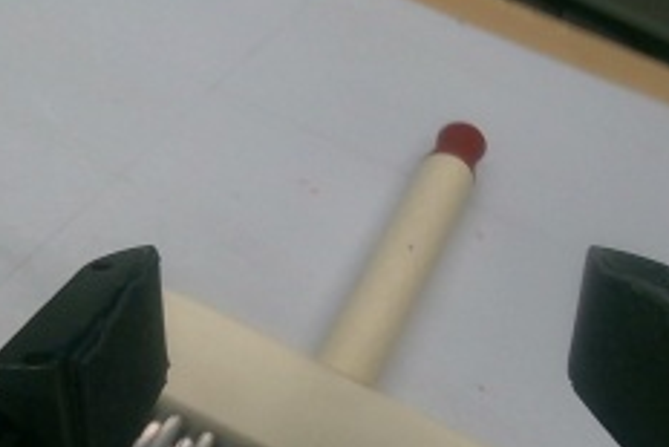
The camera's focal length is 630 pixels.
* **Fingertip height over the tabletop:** 8.9 centimetres
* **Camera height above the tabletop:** 17.9 centimetres
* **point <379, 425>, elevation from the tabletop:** 1.6 centimetres
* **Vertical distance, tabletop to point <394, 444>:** 1.6 centimetres
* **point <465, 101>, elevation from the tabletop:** 0.0 centimetres
